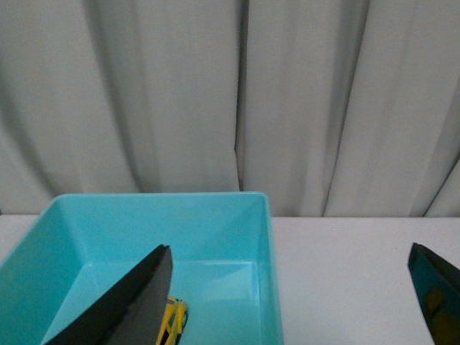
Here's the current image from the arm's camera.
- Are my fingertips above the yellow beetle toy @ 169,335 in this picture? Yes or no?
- yes
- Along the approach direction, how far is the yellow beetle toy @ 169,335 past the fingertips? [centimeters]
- 13 centimeters
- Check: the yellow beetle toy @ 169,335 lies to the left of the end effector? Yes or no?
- yes
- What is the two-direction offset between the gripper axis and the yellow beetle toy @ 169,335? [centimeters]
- left: 9 centimeters; down: 22 centimeters
